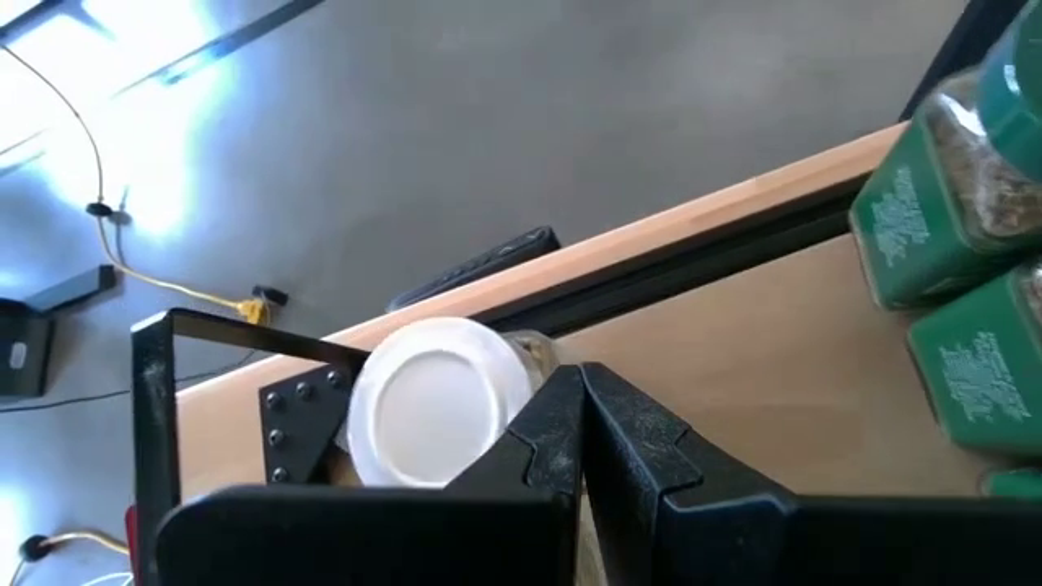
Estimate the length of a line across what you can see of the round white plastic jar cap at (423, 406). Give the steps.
Actual span ≈ 4.2 cm
Opposite edges: (359, 471), (496, 334)
Span in the image = √((496 − 359)² + (471 − 334)²) = 194 px
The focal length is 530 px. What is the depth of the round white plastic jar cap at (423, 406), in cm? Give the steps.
Distance from the camera = focal length × actual span / span in the image = 530 × 4.2 / 194 = 11.5 cm
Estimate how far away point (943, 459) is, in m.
0.166
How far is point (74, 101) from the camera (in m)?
1.900
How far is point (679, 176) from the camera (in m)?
1.083
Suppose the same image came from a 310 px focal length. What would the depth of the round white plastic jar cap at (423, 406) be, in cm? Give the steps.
Distance from the camera = focal length × actual span / span in the image = 310 × 4.2 / 194 = 6.7 cm
